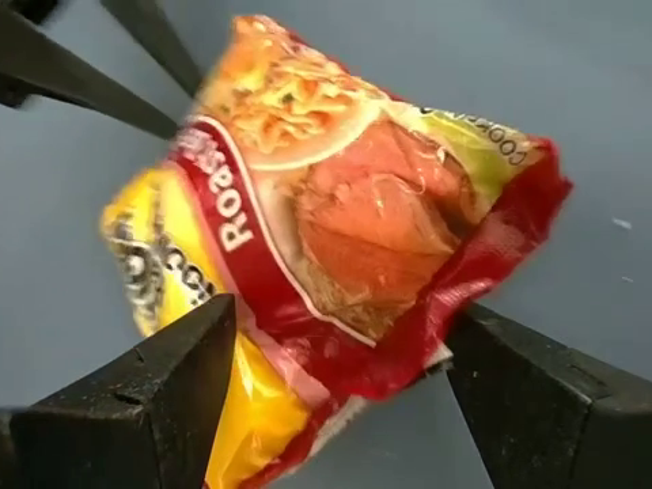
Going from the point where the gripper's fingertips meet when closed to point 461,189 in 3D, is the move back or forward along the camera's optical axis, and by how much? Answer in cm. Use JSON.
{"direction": "back", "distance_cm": 1.9}

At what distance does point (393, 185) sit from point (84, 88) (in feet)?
0.386

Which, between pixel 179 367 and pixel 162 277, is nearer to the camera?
pixel 179 367

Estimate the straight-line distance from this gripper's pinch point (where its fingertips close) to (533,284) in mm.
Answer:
47

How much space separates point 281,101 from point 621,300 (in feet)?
0.303

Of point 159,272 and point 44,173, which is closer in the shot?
point 159,272

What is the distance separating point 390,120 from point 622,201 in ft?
0.197

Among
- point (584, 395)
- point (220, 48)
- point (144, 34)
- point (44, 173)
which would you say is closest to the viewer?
point (584, 395)

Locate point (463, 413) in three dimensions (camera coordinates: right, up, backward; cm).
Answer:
(3.0, -3.6, -9.7)

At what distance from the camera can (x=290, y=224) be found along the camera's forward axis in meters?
0.101

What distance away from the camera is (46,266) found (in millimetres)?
212

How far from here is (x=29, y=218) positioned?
229 mm

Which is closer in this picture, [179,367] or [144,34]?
[179,367]

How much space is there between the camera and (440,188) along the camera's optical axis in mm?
91

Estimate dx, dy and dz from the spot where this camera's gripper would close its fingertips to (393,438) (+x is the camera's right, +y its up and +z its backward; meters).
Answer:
(0.013, -0.035, -0.012)

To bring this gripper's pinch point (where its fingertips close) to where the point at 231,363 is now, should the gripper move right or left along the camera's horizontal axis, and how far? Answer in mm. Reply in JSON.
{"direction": "left", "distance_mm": 26}

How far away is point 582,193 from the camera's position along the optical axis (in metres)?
0.112

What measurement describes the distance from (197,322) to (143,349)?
1.3 centimetres

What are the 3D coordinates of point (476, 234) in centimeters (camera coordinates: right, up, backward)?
(3.1, 0.2, -9.3)

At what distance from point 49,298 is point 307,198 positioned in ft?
0.559

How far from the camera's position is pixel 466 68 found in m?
0.133

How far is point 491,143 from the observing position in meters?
0.090

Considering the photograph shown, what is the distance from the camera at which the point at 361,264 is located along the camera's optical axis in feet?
0.314

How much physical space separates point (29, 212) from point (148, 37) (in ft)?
0.453

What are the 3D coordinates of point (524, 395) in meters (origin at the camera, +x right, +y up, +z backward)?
(0.033, -0.025, -0.076)

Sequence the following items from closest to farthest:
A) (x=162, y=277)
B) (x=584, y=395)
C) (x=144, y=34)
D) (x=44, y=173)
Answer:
(x=584, y=395) → (x=162, y=277) → (x=144, y=34) → (x=44, y=173)

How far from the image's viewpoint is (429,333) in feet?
0.302
